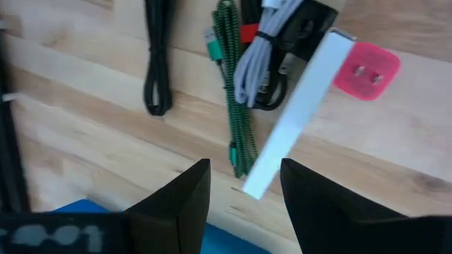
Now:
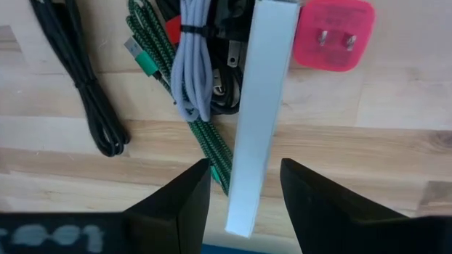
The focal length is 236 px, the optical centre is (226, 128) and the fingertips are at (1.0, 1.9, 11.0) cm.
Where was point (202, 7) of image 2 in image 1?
[279, 23]
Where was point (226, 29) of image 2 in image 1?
[294, 44]
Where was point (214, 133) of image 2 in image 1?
[246, 122]
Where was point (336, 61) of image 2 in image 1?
[362, 91]
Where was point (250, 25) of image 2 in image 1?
[316, 45]
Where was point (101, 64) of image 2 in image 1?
[174, 40]
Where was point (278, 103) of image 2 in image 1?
[314, 110]
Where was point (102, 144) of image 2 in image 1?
[148, 104]
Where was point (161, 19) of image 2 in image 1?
[240, 21]
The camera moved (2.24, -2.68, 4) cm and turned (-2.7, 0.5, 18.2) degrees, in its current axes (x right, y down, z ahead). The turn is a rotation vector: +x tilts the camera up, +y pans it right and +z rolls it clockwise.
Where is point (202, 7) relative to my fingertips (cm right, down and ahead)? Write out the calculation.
Match in image 1: (279, 23)
Lens distortion: small
With the camera's turn undone = (279, 23) rotated by (2.7, -0.5, -18.2) degrees = (240, -2)
Parallax in x = 240 − 202 = 38 px
Pixels from centre = 240 − 226 = 14 px
Depth = (focal length × move right − pixels from centre × move ahead) / parallax = (236 × 2.24 − 14 × 4) / 38 = (528.64 − 56) / 38 = 472.64 / 38 = 12.4 cm
Right of the camera = (x − centre x) × depth / focal length = (202 − 226) × 12.4 / 236 = -1.3 cm
Down from the camera = (y − centre y) × depth / focal length = (7 − 128) × 12.4 / 236 = -6.4 cm
Offset = (right, down, depth) − fingertips = (-1.3, -6.4, 12.4) − (1.0, 1.9, 11.0) = (-2.3, -8.3, 1.4) cm
If I closed now, would that point be between the fingertips? no
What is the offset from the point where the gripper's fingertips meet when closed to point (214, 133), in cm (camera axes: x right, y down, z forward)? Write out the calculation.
Match in image 1: (246, 122)
Lens distortion: small
With the camera's turn undone = (246, 122) rotated by (2.7, -0.5, -18.2) degrees = (239, 105)
Parallax in y = 105 − 133 = -28 px
Pixels from centre = 105 − 128 = -23 px
Depth = (focal length × move down − pixels from centre × move ahead) / parallax = (236 × (-2.68) − (-23) × 4) / (-28) = (-632.48 − (-92)) / (-28) = -540.48 / (-28) = 19.3 cm
Right of the camera = (x − centre x) × depth / focal length = (214 − 226) × 19.3 / 236 = -1.0 cm
Down from the camera = (y − centre y) × depth / focal length = (133 − 128) × 19.3 / 236 = 0.4 cm
Offset = (right, down, depth) − fingertips = (-1.0, 0.4, 19.3) − (1.0, 1.9, 11.0) = (-2.0, -1.5, 8.3) cm
If I closed now, would that point be between the fingertips? no
